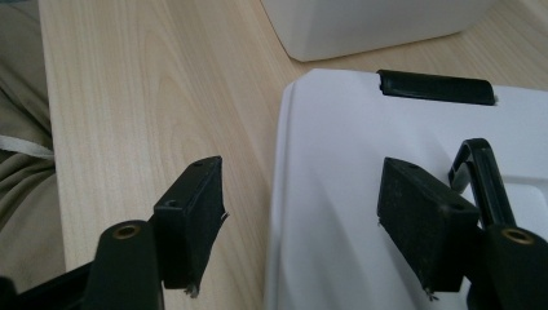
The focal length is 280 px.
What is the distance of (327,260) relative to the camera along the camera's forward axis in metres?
0.120

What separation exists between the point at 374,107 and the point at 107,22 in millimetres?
196

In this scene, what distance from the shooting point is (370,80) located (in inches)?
6.39

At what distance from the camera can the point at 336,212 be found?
0.129 m

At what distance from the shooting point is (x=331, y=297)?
11.4 cm

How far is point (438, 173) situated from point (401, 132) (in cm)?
2.8

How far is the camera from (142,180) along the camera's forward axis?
15.8 centimetres

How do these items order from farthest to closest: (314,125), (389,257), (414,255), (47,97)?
(47,97), (314,125), (389,257), (414,255)

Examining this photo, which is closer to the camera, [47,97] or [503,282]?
[503,282]

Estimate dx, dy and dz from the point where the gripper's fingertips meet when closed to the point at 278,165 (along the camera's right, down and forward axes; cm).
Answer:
(-0.6, -0.1, 3.3)

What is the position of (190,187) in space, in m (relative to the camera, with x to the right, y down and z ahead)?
(-0.023, 0.009, 0.077)

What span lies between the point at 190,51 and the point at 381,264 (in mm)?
178

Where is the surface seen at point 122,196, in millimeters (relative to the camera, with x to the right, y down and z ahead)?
(-83, 23, 153)

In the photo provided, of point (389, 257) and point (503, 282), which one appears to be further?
point (389, 257)

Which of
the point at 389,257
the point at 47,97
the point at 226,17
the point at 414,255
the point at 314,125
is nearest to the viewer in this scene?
the point at 414,255

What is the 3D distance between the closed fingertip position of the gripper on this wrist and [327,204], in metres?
0.029

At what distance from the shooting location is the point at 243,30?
211mm

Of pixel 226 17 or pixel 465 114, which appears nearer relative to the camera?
pixel 465 114

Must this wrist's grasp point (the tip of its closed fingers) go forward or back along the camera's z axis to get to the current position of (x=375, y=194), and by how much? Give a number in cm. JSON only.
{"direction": "forward", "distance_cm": 2.1}

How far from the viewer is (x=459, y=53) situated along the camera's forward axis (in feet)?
0.718

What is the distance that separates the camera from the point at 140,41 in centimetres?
19.8

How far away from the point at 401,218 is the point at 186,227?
63mm

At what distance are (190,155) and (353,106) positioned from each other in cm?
9.7

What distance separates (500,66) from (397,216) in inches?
8.19

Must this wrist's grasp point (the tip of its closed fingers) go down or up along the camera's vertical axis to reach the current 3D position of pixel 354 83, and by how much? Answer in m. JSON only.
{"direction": "up", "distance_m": 0.048}

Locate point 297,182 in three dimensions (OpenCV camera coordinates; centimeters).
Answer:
(1.2, 1.3, 13.4)

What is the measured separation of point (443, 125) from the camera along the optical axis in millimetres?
152
